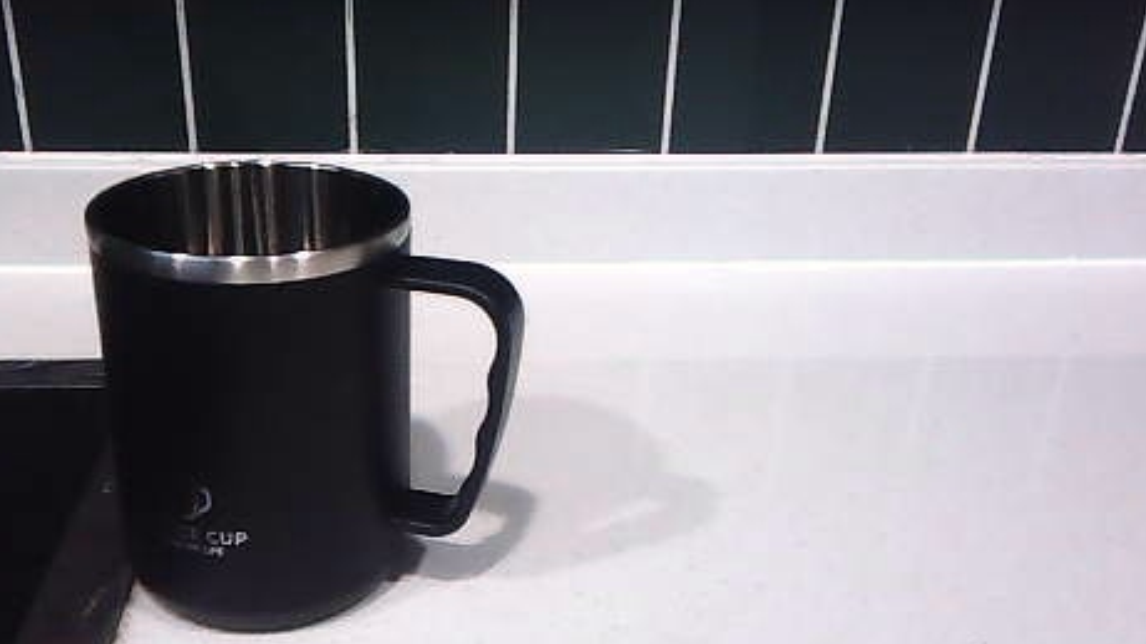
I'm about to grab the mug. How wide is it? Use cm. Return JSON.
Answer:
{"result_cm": 10.7}
